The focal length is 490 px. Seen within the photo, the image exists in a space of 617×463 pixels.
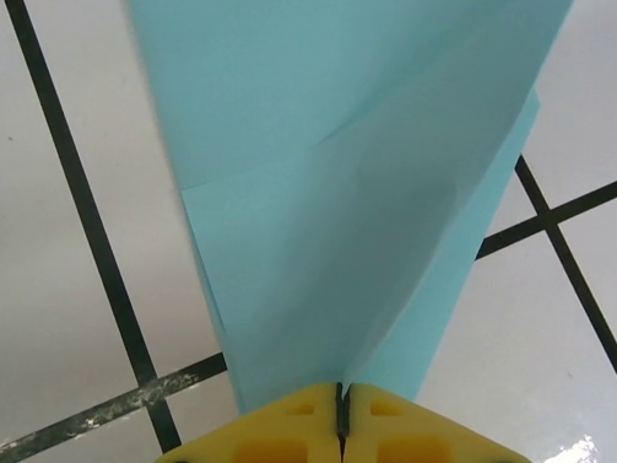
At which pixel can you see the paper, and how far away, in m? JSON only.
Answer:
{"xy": [351, 156], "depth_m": 0.116}

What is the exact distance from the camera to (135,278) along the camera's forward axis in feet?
0.34

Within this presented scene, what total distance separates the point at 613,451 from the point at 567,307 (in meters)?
0.03

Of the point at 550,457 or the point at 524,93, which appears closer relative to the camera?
the point at 550,457

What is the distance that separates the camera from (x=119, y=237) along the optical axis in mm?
107

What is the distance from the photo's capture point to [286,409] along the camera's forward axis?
81 mm

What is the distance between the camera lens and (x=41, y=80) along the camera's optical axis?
11.3 centimetres

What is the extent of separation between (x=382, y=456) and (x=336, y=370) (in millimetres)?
36

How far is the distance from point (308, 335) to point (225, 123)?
0.172 feet

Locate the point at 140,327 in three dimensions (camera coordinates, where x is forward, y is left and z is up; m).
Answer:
(0.103, 0.035, -0.020)

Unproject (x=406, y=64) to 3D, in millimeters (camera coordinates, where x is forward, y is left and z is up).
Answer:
(125, -26, 43)

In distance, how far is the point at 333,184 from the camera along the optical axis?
11.4cm

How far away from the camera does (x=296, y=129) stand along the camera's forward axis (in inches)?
4.54

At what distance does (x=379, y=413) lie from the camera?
79 mm

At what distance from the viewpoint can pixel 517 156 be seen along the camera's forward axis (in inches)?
4.78

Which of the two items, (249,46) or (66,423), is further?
(249,46)

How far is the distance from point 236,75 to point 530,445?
0.11 metres

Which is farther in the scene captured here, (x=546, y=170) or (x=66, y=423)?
(x=546, y=170)
